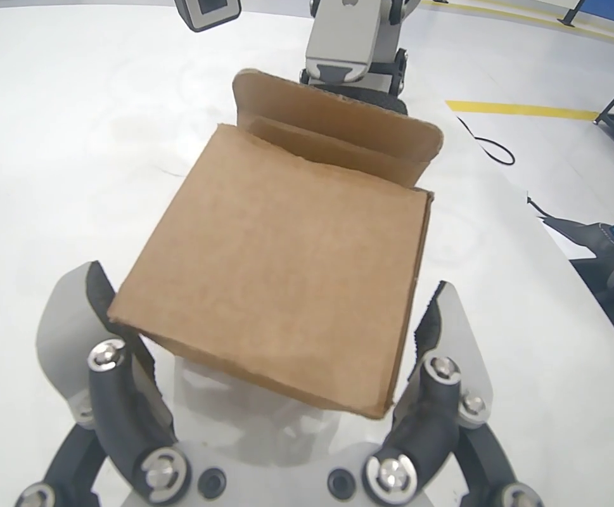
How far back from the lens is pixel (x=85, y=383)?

7.0 cm

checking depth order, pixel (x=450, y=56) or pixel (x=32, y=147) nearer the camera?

Pixel (x=32, y=147)

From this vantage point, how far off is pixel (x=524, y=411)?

16.5 cm

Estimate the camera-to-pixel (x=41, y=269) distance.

15.8 cm

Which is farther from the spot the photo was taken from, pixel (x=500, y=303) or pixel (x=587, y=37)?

Pixel (x=587, y=37)

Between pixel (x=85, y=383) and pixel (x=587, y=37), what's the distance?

467.3 cm

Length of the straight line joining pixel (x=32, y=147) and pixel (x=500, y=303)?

35.9 cm

